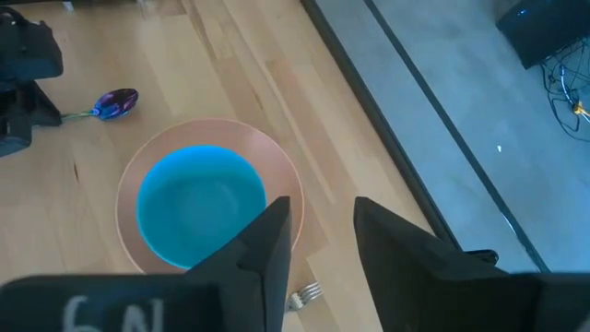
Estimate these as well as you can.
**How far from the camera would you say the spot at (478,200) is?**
1650 millimetres

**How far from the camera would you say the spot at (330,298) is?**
452 millimetres

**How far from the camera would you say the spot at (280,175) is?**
470 millimetres

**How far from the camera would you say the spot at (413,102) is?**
1737 millimetres

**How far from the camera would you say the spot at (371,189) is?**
536 millimetres

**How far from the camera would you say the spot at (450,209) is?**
1570 millimetres

